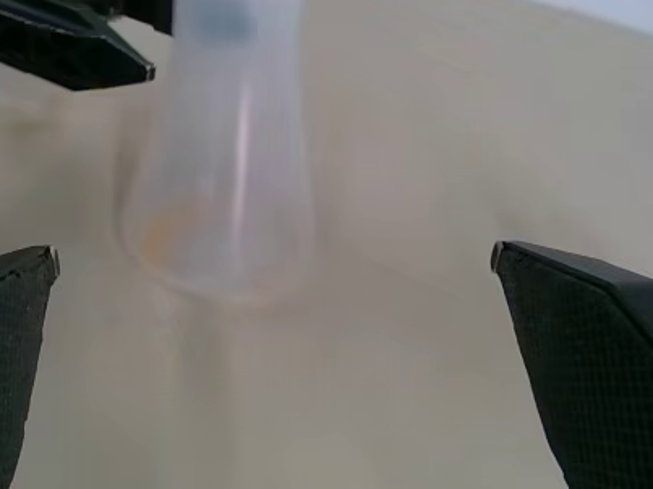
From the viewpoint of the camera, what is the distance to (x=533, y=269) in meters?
0.094

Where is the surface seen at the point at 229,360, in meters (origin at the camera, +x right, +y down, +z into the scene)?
(-0.036, 0.043, 0.237)

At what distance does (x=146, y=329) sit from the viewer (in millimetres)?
241

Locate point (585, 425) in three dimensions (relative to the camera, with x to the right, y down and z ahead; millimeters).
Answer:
(31, 22, 81)

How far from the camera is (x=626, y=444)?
0.074 metres

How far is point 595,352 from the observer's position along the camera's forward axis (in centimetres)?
7.9

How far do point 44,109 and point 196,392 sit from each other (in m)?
0.222

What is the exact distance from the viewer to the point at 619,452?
0.075 meters

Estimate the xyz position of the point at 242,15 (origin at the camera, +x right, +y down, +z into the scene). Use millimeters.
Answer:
(-30, -81, 221)

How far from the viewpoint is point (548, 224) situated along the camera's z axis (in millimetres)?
347

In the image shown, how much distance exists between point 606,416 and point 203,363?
0.579ft

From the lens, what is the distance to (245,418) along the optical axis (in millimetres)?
217

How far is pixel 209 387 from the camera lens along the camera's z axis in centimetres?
22.5

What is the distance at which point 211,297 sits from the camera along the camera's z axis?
26.1cm
